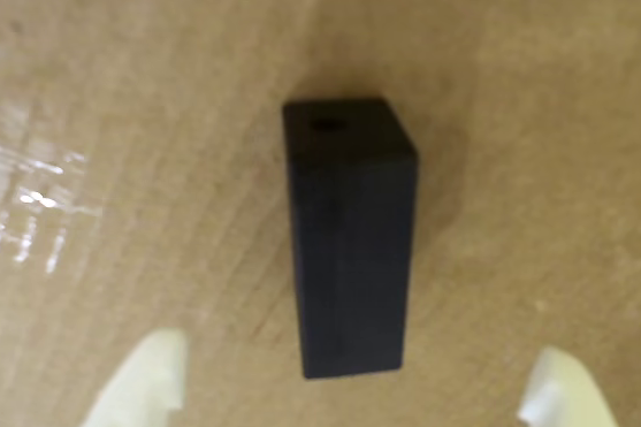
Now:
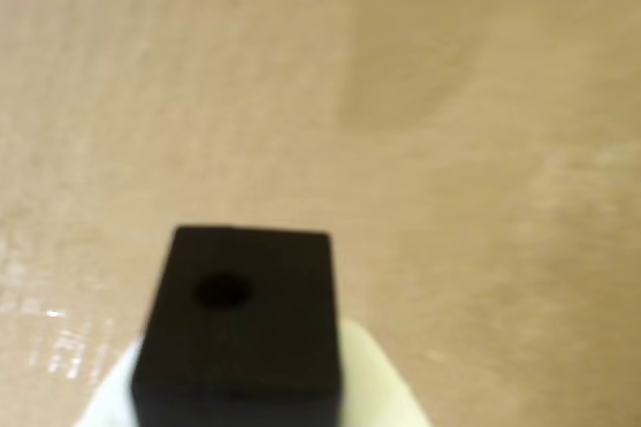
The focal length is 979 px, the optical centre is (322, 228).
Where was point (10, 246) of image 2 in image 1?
[35, 117]
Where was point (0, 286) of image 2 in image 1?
[17, 168]
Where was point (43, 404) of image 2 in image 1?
[59, 321]
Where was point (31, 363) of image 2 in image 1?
[49, 270]
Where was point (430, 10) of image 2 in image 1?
out of view
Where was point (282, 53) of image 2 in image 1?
out of view
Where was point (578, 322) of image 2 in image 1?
out of view
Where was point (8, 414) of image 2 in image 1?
[13, 330]
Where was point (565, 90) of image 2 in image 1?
out of view
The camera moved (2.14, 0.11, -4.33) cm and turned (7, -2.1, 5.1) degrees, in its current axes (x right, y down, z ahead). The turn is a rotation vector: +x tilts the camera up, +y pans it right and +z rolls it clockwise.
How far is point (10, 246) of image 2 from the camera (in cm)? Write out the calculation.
In image 1: (35, 117)
Lens distortion: small
Without the rotation = (35, 117) rotated by (-7, 2.1, -5.1) degrees = (72, 261)
Parallax in x = 72 - 10 = 62 px
Pixels from centre = 72 - 322 = -250 px
Depth = (focal length × move right - pixels from centre × move ahead) / parallax = (979 × 2.14 - (-250) × (-4.33)) / 62 = (2095.06 - 1082.5) / 62 = 1012.56 / 62 = 16.3 cm
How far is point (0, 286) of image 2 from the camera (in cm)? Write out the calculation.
In image 1: (17, 168)
Lens distortion: small
Without the rotation = (17, 168) rotated by (-7, 2.1, -5.1) degrees = (57, 313)
Parallax in x = 57 - 0 = 57 px
Pixels from centre = 57 - 322 = -265 px
Depth = (focal length × move right - pixels from centre × move ahead) / parallax = (979 × 2.14 - (-265) × (-4.33)) / 57 = (2095.06 - 1147.45) / 57 = 947.61 / 57 = 16.6 cm
